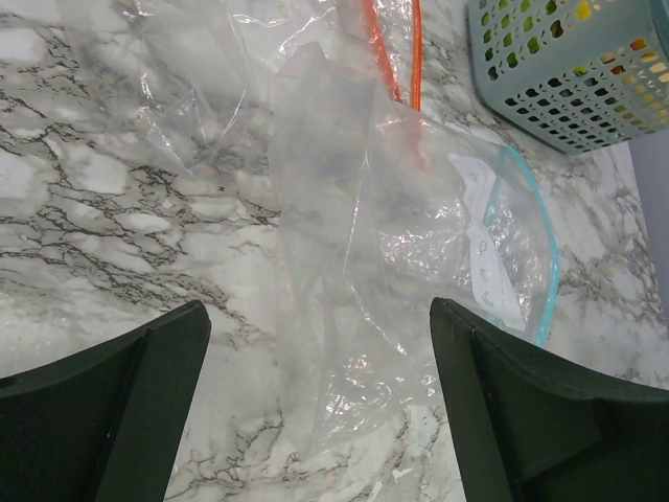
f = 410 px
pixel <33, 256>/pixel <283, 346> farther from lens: Pixel <283, 346>.
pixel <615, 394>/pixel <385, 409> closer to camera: Pixel <615, 394>.
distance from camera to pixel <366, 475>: 268 mm.
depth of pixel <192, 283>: 225 mm.
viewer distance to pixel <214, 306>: 230 mm.
